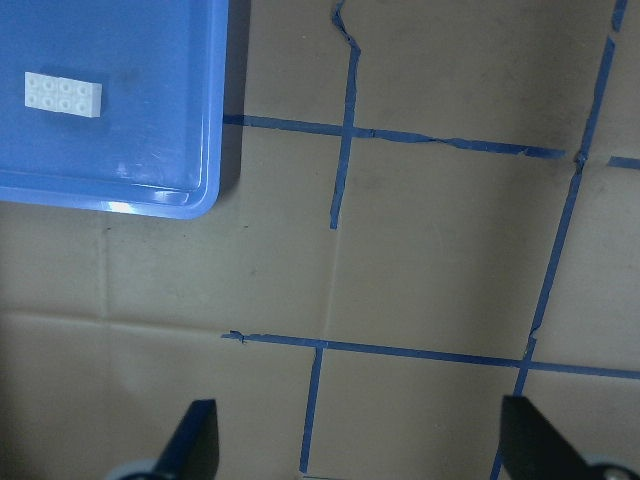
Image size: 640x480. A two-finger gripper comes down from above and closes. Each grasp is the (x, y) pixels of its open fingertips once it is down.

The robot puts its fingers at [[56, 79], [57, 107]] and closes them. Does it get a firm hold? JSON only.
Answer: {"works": false, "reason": "too_narrow"}

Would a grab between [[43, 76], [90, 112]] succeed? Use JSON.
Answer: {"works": false, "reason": "too_narrow"}

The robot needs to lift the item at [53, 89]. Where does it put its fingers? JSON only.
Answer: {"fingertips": [[66, 122], [68, 66]]}

